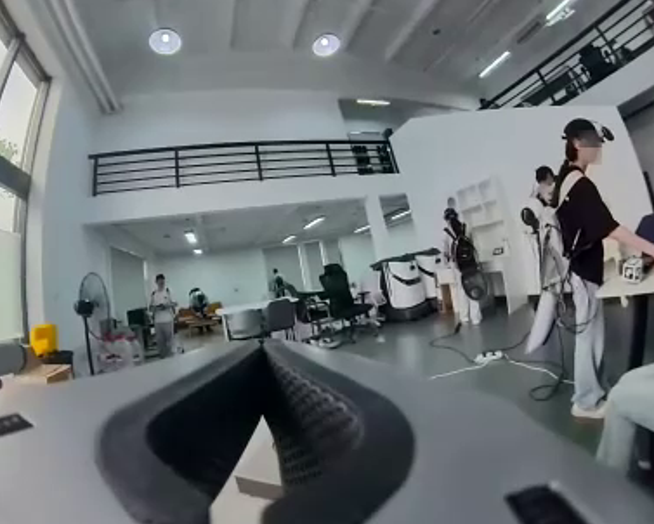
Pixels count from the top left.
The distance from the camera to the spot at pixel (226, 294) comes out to 6.80 metres.
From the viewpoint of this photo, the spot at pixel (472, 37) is 4.67 metres away.
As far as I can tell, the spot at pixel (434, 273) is 4.37 metres from the camera.
